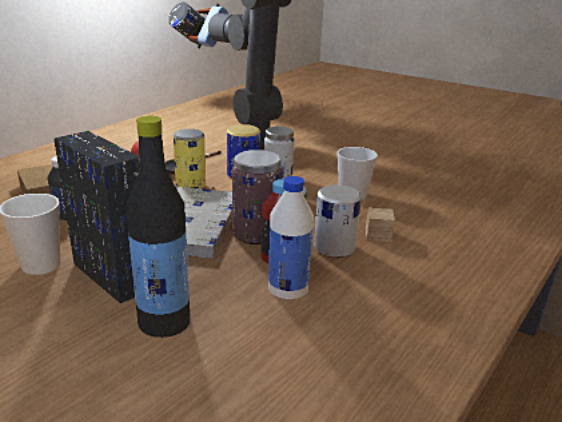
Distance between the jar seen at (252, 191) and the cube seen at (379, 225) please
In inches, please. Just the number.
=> 9.6
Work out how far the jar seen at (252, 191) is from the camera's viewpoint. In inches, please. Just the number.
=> 38.6
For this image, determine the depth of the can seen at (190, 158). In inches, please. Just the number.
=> 46.9
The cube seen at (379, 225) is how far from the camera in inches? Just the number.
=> 41.2
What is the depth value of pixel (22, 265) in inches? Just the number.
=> 35.8
